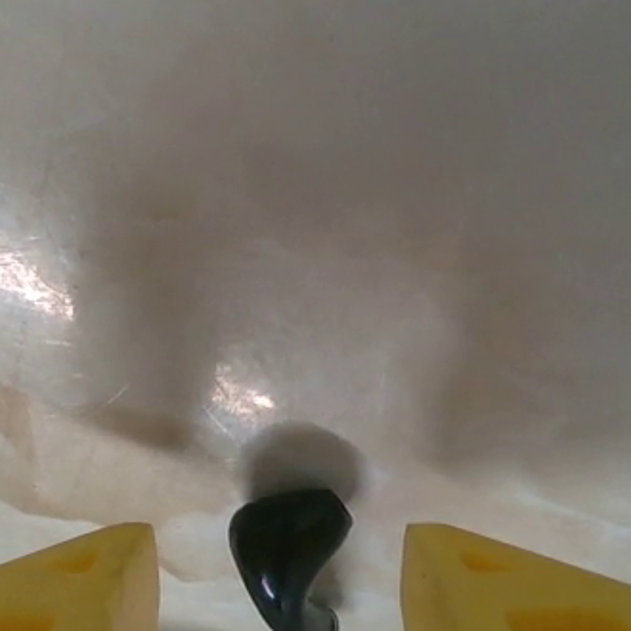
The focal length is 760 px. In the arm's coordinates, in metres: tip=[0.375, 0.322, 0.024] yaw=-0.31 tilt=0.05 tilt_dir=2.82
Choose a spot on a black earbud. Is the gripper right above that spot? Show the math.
Black earbud: pixel (293, 559)
Spot straight below the gripper: (283, 521)
Offset right in the picture ≈ 0.002 m
Offset up in the picture ≈ -0.005 m
Picture right, in the arm's axes = (cos(yaw), sin(yaw)) = (cos(-0.31), sin(-0.31)) = (0.952, -0.305)
Picture up, in the arm's axes = (-sin(yaw), cos(yaw)) = (0.305, 0.952)
Move = offset right × picture right + offset up × picture up = 0.002 × (0.952, -0.305) + (-0.005) × (0.305, 0.952) = (0.000, -0.005) m
New position = tip + move = (0.375, 0.322) + (0.000, -0.005) = (0.375, 0.317) m
Distance to move = √(0.000² + (-0.005)²) = 0.005 m
Lined up (within 0.02 m)? 0.005 < 0.02, so yes
